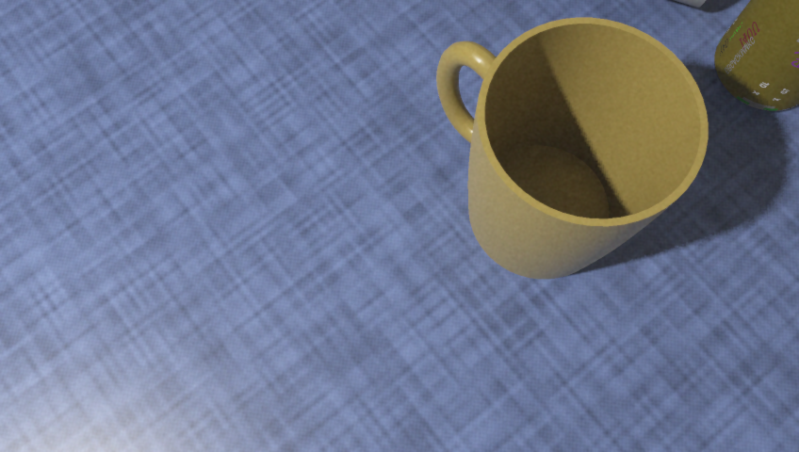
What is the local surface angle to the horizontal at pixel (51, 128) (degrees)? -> 0
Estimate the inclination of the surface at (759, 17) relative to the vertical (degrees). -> 0
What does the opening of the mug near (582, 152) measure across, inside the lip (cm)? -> 7.8
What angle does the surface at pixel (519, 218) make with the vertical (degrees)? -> 2
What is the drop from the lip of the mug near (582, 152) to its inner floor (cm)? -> 9.9
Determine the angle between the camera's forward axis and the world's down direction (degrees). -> 18
